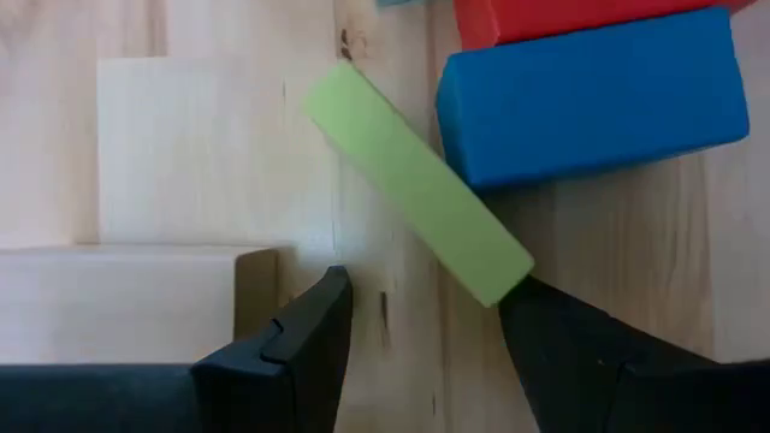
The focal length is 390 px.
Sliding the blue block at (x=586, y=101) straight sideways in the image until it meets the green block at (x=445, y=212), which direction would it travel: left or right?
=> left
The arm sets a ruler down so it separates the blue block at (x=586, y=101) from the green block at (x=445, y=212). Which side of the ruler is the green block at (x=445, y=212) on in the image, left or right?
=> left
